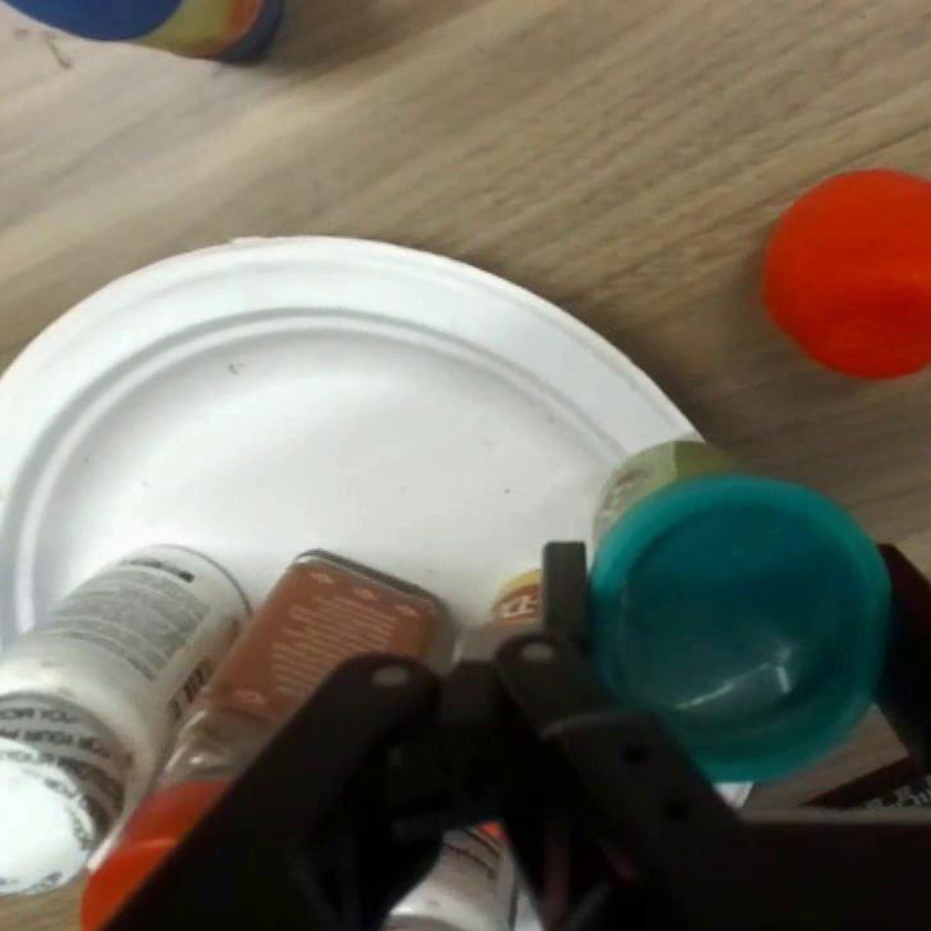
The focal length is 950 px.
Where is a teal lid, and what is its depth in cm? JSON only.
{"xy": [737, 622], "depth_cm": 15.4}
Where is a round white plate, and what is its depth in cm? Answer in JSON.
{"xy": [301, 392], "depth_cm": 24.2}
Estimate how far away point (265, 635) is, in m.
0.213
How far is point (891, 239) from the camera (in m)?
0.181
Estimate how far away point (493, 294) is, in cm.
21.1
